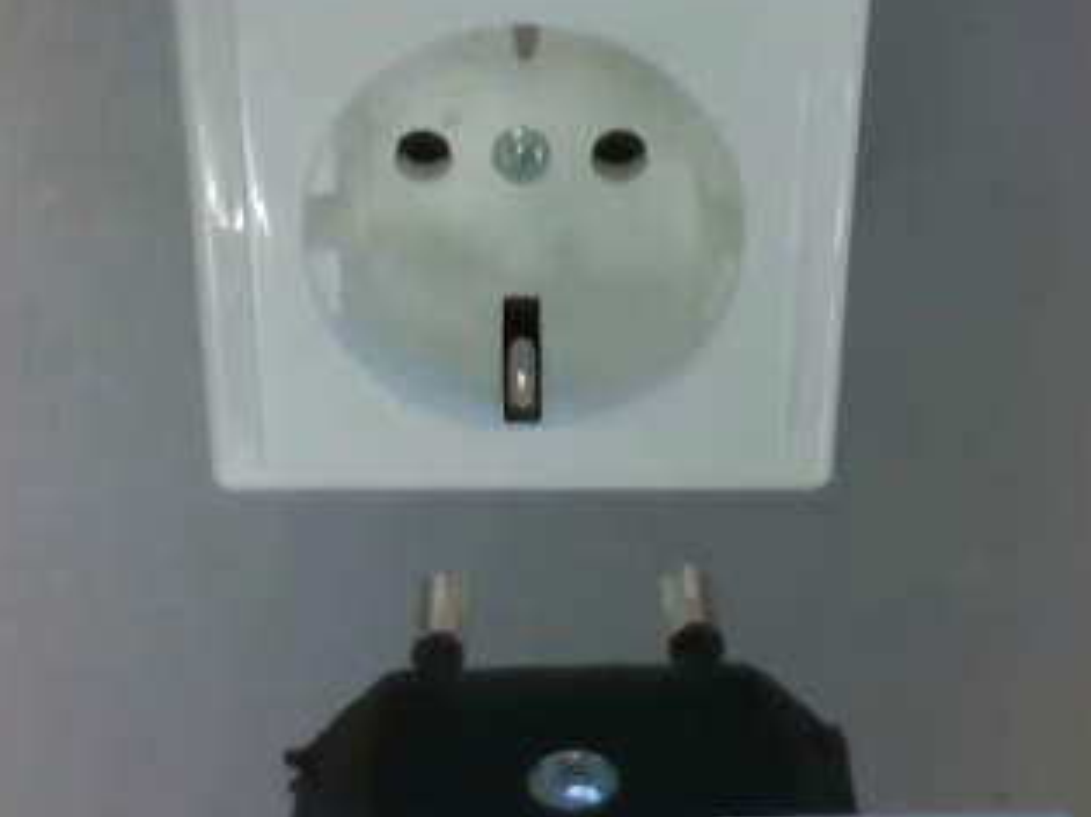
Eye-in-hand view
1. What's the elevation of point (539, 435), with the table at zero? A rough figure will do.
It's 5cm up.
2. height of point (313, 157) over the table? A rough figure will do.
It's 5cm up.
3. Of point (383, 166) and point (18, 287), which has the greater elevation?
It's point (383, 166).
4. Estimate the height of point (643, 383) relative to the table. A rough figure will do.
Its height is 5cm.
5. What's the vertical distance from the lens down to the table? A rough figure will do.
The camera is at 22cm.
